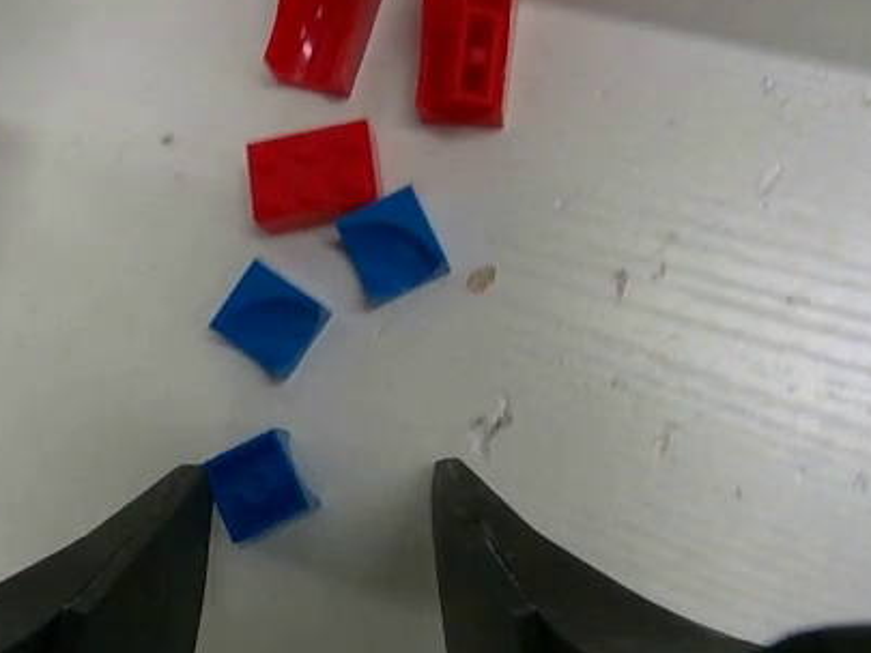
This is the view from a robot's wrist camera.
Q: Which way should a virtual pan shift the view, right or left, so that the small blue brick @ (263, 492) drifts toward the edge?
[1] right [2] left
A: [1]
Q: Were the photo printed and hung upside down on a wall, which of the small blue brick @ (263, 492) or the blue tile @ (392, 245) would be seen nearer the ceiling?
[1] the small blue brick [2] the blue tile
A: [1]
